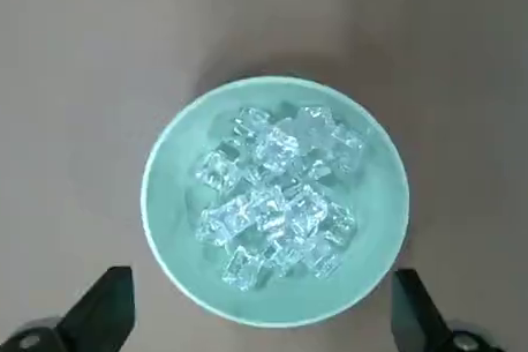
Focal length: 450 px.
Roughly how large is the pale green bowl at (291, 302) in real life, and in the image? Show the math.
True size ≈ 13.3 cm
Opposite edges: (141, 201), (408, 201)
Size in pixels = 408 - 141 = 267 px
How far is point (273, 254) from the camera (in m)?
0.261
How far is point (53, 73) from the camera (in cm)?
26.2
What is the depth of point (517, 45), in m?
0.259
